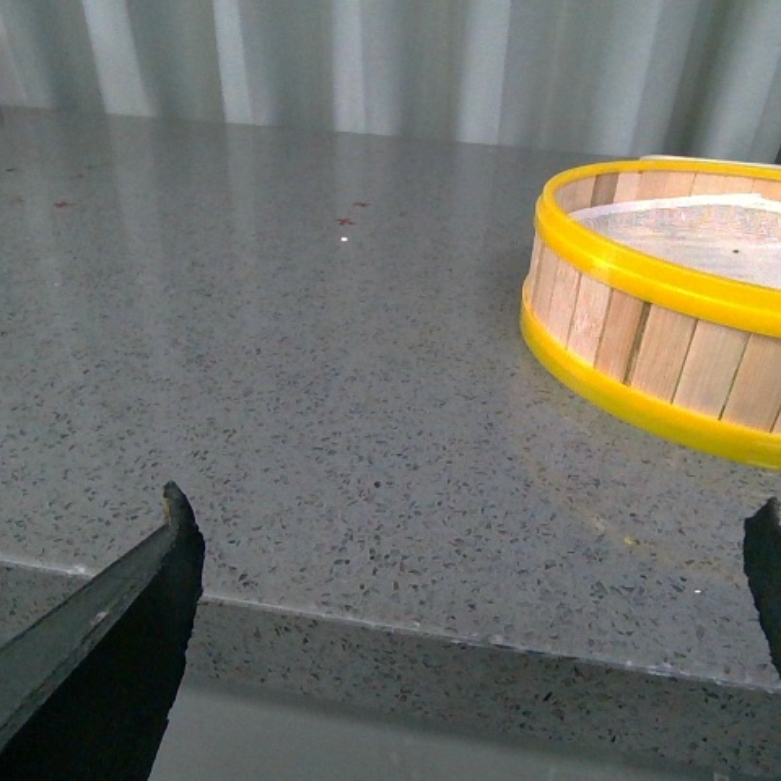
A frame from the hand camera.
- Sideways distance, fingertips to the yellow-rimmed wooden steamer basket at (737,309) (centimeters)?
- 10.2 cm right.
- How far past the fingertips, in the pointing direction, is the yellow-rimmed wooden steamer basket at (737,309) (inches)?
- About 5.0 in.
